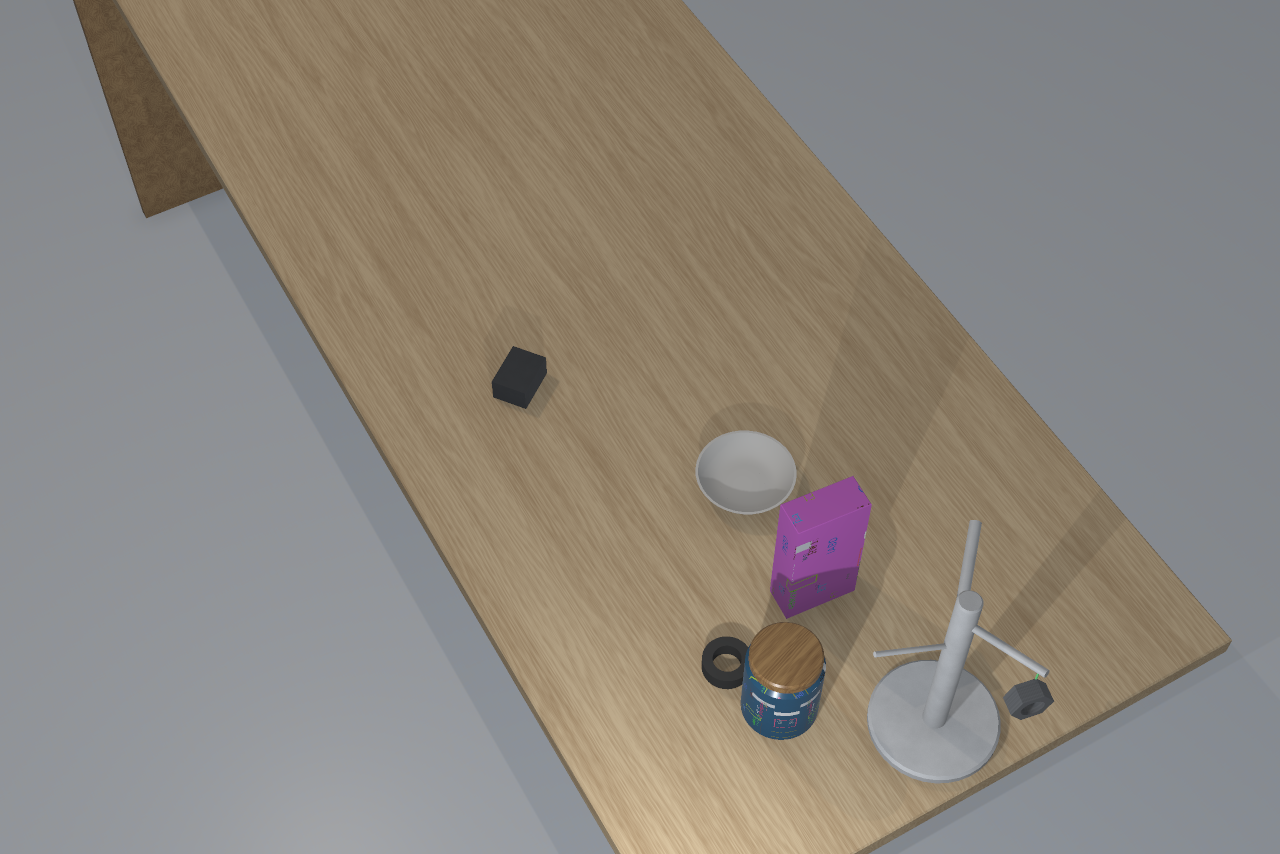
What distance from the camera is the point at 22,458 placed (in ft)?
10.187

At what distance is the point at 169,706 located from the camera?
2831 mm

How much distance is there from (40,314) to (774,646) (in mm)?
1948

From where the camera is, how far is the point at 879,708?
1.930 meters

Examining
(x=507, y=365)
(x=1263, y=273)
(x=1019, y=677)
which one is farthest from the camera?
(x=1263, y=273)

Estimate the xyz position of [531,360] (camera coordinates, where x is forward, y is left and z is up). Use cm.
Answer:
(217.9, 13.2, 8.1)

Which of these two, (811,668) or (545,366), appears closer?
(811,668)

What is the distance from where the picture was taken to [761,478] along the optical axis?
211.4cm

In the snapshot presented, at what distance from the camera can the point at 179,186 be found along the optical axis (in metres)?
3.411

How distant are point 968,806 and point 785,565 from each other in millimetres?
969

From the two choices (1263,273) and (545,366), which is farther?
(1263,273)

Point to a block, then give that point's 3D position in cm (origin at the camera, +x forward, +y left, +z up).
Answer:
[519, 377], at (216.4, 14.6, 6.0)

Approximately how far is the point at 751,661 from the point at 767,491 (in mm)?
310

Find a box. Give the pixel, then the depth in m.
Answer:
(819,546), 1.905 m

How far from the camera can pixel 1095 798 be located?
2747 millimetres

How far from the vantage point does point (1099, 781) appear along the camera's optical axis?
9.064 feet

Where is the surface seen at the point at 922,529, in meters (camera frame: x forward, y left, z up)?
(2.078, -0.328, -0.119)

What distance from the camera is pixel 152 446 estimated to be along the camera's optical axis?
312.1cm

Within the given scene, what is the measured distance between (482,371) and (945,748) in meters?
0.729
